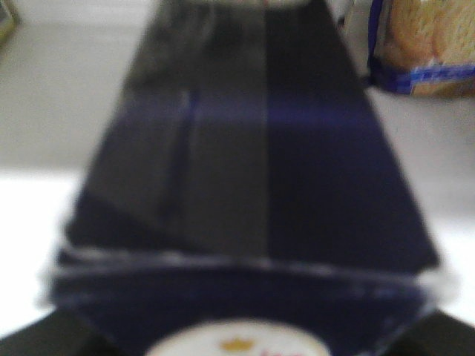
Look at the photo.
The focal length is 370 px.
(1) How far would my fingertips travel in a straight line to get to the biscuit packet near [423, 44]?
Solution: 7.2 inches.
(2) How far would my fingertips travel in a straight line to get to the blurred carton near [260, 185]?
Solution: 2.3 inches.
